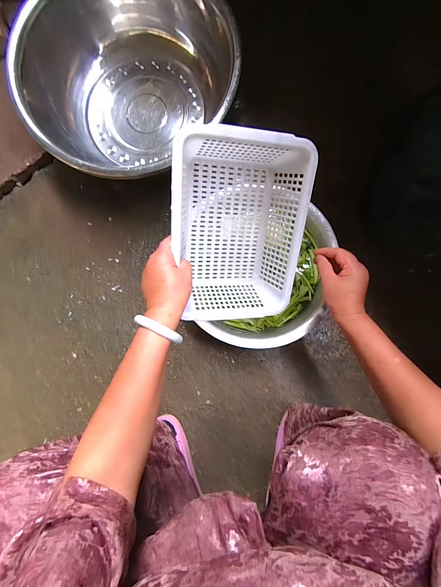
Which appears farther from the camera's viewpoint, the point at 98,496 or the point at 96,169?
the point at 96,169

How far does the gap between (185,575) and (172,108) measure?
875 millimetres

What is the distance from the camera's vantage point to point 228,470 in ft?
2.033

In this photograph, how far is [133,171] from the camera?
54.7cm

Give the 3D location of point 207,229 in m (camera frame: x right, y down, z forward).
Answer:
(-0.025, -0.119, 0.491)

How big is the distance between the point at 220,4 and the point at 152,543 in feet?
2.948

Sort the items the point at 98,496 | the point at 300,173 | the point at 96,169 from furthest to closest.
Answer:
the point at 96,169 > the point at 300,173 > the point at 98,496

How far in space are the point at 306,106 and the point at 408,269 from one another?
20.32 inches

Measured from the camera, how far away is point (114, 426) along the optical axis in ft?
1.005

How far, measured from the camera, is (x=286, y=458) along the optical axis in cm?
33.7

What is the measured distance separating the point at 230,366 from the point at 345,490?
39.8 centimetres

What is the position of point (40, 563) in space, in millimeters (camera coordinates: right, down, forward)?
(-142, 213, 209)

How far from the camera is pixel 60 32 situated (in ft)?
1.954

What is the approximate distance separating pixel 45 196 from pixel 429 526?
0.946m

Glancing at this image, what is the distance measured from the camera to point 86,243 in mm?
700

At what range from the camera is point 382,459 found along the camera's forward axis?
0.835 ft

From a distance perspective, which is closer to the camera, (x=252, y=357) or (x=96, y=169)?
(x=96, y=169)

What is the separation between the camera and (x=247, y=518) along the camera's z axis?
1.137ft

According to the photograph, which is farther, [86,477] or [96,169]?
[96,169]

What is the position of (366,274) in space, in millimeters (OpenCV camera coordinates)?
(231, -30, 419)

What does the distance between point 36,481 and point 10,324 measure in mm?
546

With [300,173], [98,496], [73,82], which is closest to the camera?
[98,496]

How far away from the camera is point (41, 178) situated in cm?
72.1
